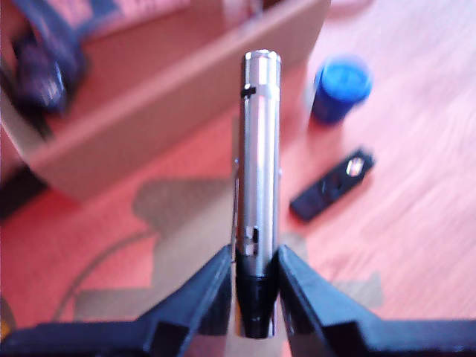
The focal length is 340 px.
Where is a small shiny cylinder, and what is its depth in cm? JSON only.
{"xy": [258, 148], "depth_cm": 12.8}
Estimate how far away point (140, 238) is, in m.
0.221
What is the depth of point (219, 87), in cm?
21.4
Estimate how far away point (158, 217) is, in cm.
22.6
